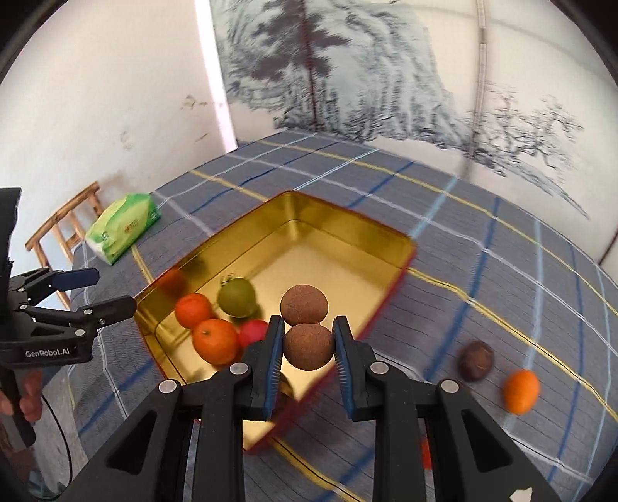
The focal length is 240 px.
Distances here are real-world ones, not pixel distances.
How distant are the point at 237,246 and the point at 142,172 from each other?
0.918 metres

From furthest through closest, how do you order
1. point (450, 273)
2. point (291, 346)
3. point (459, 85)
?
1. point (459, 85)
2. point (450, 273)
3. point (291, 346)

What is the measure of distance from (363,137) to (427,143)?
0.652 feet

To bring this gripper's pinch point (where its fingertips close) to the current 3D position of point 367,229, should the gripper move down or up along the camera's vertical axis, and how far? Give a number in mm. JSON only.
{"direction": "up", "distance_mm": 72}

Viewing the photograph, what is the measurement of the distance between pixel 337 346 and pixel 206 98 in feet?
3.933

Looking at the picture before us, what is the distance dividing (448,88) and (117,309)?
70.9cm

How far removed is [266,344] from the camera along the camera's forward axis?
93 mm

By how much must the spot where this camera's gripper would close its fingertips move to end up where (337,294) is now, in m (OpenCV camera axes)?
(0.030, -0.004, 0.108)

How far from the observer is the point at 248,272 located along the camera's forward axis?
0.267m

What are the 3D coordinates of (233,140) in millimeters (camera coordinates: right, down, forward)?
(-362, -597, 1009)

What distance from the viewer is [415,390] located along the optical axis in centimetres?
6.7

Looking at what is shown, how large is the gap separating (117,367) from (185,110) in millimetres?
1076

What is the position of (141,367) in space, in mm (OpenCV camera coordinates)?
(-173, 109, 185)

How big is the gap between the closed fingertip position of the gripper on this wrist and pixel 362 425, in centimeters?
9.1

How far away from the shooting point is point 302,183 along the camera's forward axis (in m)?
0.407

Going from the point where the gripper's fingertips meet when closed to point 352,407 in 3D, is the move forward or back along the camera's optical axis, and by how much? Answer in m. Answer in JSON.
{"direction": "back", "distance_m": 0.066}

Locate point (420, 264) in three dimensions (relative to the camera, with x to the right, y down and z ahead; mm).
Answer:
(133, 2, 257)

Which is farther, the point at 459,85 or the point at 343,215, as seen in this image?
the point at 459,85

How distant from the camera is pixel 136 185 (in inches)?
32.04

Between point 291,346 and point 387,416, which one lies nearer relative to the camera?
point 387,416

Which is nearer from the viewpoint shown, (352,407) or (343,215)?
(352,407)

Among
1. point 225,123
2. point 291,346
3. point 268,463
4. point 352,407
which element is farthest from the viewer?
point 225,123

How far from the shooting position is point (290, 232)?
309mm

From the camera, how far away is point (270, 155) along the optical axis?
1.727 ft

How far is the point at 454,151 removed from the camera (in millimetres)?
480

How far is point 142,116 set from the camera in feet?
2.223

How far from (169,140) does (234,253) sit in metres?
0.938
